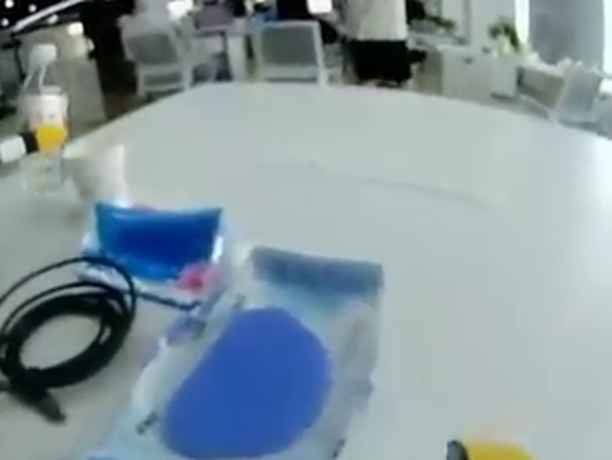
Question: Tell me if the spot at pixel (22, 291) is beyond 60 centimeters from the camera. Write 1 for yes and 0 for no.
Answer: 0

